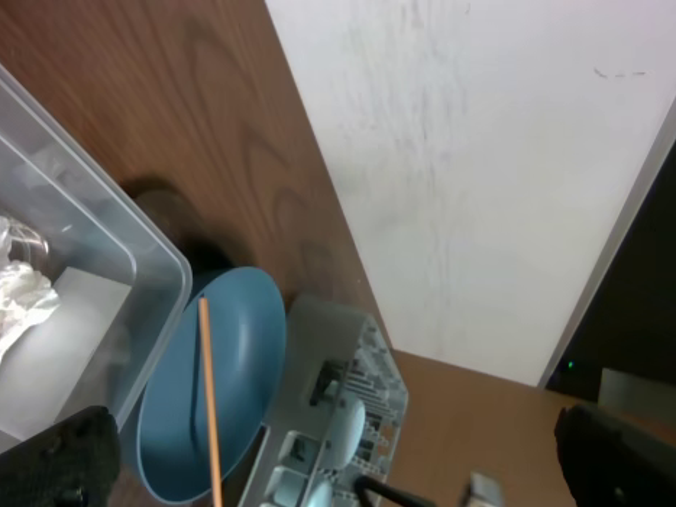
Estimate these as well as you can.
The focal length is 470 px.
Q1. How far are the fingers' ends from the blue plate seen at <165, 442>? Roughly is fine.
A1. 0.37 metres

